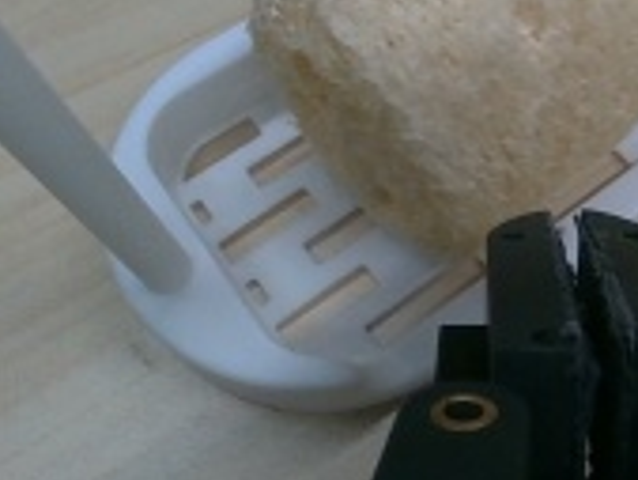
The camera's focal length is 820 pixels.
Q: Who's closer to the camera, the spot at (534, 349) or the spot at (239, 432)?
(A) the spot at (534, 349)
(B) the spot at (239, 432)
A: A
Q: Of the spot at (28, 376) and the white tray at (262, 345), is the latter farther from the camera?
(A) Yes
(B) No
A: B
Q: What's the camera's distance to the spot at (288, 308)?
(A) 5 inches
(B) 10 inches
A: A
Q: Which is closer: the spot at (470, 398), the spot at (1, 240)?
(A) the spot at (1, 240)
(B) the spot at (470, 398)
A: B
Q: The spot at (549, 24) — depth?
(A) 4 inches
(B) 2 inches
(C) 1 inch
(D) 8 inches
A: A
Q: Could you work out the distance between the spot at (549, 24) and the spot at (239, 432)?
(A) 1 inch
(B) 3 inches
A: B
